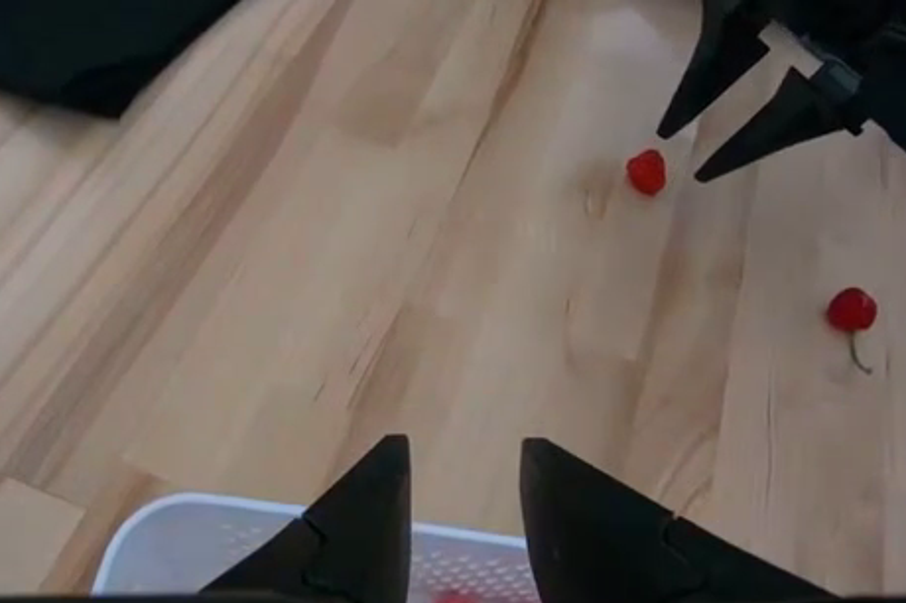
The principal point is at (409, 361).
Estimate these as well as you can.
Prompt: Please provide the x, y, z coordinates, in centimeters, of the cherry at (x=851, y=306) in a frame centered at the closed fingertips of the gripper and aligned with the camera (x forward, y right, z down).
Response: (26.7, 25.5, -5.2)

